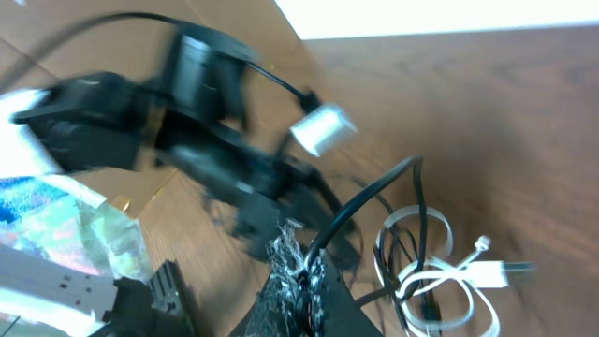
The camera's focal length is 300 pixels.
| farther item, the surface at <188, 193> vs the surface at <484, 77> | the surface at <188, 193> |
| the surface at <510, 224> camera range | 344 millimeters |
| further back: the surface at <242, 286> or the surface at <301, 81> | the surface at <301, 81> |
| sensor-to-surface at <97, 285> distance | 406 millimeters |
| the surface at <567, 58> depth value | 429 millimeters |
